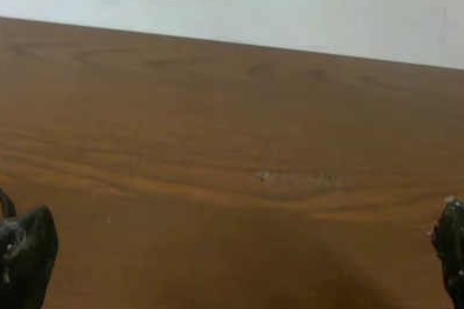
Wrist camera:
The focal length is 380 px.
forward TCP travel left to the wooden side board at (x=243, y=169) (mm) = 232
fingertip-to-wooden side board at (x=243, y=169) lateral offset (mm) = 3 right
